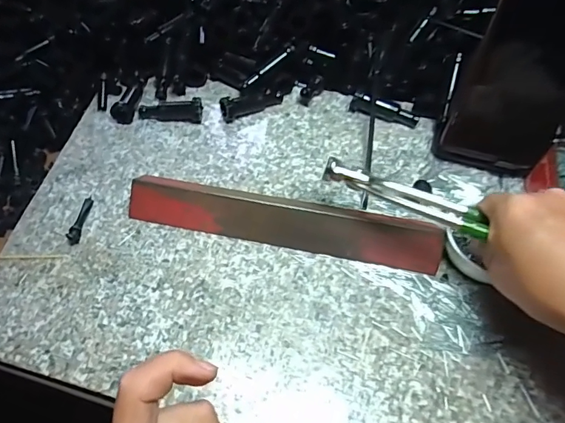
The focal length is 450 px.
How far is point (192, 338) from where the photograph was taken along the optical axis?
341 millimetres

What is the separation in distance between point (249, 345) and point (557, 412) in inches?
8.17

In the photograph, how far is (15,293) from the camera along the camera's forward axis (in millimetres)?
344

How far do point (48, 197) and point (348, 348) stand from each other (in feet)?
0.971

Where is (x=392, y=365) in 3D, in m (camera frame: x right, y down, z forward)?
(0.075, 0.110, 0.350)

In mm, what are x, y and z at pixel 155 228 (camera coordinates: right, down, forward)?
(-115, 16, 391)

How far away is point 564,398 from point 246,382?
0.215 metres

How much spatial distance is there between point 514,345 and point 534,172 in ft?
0.496

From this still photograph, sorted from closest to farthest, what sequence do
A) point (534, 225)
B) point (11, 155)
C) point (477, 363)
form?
1. point (534, 225)
2. point (477, 363)
3. point (11, 155)

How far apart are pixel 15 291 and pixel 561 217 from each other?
0.391 m

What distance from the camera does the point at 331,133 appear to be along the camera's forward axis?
474 millimetres

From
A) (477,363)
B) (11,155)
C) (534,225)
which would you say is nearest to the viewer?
(534,225)

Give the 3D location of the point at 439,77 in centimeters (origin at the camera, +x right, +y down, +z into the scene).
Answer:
(14.8, -13.3, 47.1)

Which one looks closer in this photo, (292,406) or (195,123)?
(292,406)

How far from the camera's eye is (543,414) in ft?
1.133

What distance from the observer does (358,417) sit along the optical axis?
327 millimetres

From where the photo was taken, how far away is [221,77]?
1.645ft

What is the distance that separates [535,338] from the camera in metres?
0.375

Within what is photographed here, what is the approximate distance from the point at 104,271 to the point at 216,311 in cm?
10.1

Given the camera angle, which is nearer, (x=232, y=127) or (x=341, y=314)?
(x=341, y=314)

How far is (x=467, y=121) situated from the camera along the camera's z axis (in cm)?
53.6

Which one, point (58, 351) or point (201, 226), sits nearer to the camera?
point (58, 351)

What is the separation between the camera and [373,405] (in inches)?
13.11
